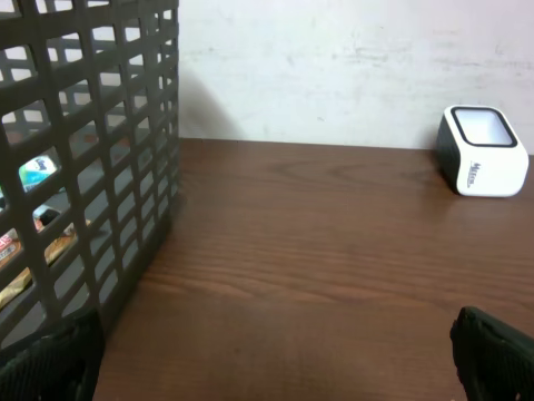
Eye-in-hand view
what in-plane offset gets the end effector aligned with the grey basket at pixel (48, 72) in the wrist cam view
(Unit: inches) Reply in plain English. The end effector points straight at the grey basket at pixel (48, 72) after shifting 3.8 in to the left and 2.1 in up.
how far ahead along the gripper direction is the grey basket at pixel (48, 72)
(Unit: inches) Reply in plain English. Only counting the approach direction, the grey basket at pixel (48, 72) is forward of the fingertip plane by 3.6 in.
